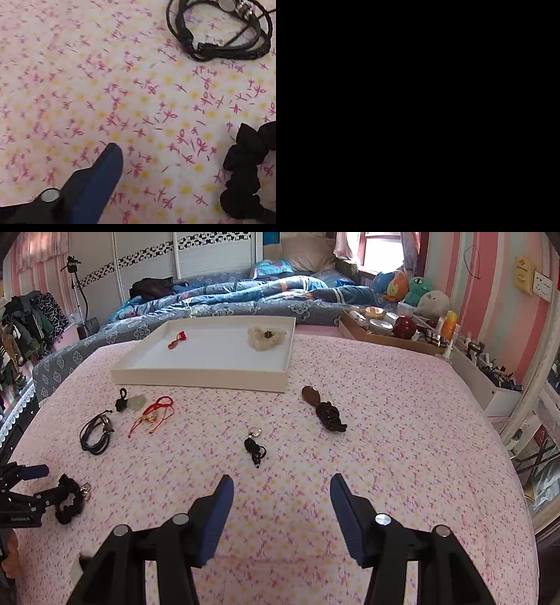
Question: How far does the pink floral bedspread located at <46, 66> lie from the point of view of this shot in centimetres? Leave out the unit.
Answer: 17.3

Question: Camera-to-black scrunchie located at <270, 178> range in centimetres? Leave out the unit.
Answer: 11.4

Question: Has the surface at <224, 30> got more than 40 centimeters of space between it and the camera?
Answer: no

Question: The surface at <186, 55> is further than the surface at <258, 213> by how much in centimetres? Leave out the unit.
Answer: 5.5

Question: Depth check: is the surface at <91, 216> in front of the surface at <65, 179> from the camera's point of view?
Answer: yes

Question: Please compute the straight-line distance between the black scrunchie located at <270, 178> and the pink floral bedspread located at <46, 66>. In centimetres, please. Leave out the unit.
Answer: 16.3

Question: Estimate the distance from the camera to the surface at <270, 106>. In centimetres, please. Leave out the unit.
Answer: 13.1

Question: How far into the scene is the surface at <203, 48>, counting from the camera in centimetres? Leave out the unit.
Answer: 14.8

